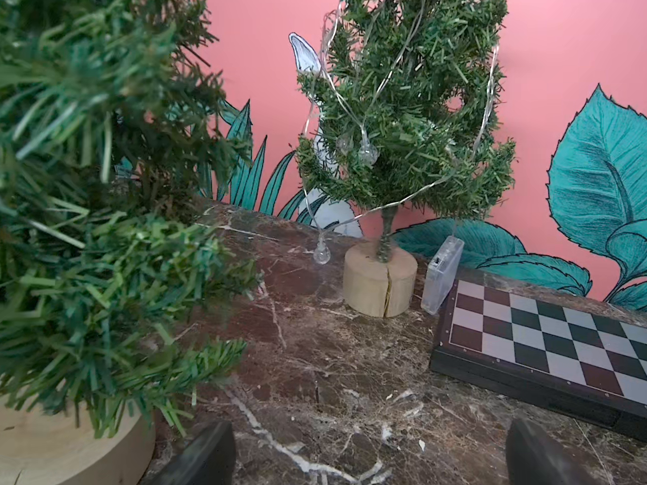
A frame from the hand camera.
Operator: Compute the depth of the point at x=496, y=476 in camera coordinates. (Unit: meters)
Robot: 0.245 m
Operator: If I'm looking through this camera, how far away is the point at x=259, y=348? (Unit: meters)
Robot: 0.360 m
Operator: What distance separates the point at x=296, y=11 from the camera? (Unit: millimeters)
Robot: 550 mm
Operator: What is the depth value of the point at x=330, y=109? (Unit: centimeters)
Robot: 28.0 cm
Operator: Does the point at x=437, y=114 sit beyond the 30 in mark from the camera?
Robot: nope
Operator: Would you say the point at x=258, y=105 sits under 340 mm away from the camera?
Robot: nope
